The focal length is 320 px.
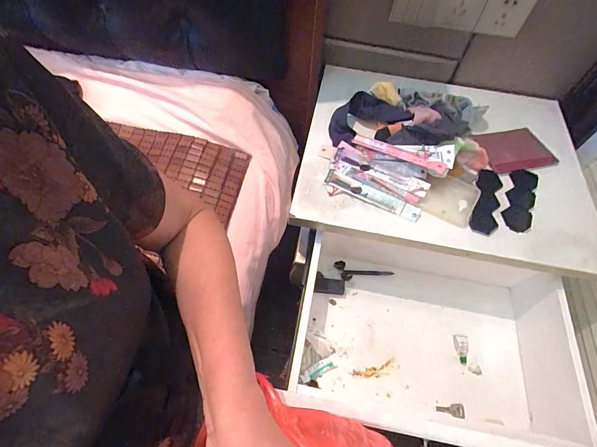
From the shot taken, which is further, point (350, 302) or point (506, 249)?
point (350, 302)

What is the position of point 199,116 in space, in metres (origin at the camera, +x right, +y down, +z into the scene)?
(-0.219, -0.236, 0.709)

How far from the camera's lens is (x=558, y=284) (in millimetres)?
605

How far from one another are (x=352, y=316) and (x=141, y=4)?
30.54 inches

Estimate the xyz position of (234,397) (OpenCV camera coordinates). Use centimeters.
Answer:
(-4.7, 12.9, 23.8)

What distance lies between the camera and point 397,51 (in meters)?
0.745

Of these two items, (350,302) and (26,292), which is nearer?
(26,292)

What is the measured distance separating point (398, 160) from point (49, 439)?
1.873ft

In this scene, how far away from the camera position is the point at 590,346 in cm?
62.1

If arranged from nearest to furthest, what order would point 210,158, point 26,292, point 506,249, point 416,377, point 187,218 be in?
point 26,292 < point 187,218 < point 506,249 < point 416,377 < point 210,158

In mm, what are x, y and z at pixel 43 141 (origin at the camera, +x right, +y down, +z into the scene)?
(-144, -46, 182)

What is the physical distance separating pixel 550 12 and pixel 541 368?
0.756 m

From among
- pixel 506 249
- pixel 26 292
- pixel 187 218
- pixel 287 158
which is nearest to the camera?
pixel 26 292

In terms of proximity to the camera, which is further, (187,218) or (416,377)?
(416,377)

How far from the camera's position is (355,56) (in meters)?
0.791

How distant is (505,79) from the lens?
0.794 m

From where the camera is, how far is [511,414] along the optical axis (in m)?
0.566

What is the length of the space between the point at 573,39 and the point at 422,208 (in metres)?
0.549

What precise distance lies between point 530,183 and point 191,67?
0.765 m

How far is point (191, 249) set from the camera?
0.337 m

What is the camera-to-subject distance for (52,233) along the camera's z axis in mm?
204

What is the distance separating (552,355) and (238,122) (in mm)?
848

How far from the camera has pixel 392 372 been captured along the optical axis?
61.1 centimetres
